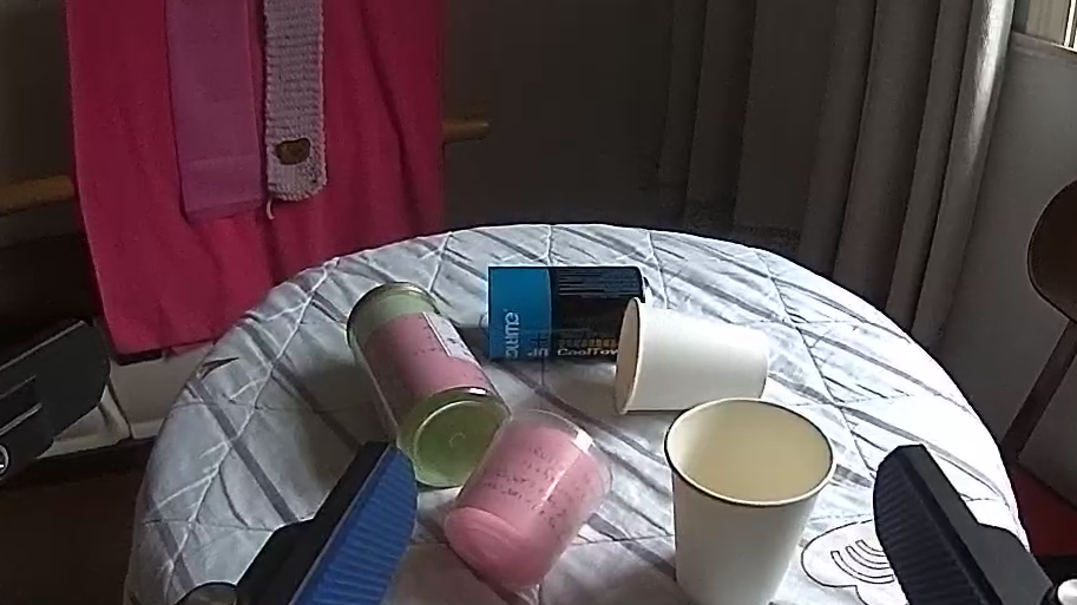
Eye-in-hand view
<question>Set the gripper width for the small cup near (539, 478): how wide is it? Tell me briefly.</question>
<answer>About 6 centimeters.</answer>
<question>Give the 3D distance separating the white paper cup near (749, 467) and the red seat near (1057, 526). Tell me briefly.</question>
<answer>About 63 centimeters apart.</answer>
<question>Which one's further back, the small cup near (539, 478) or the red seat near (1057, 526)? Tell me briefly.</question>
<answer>The red seat, I'd say.</answer>
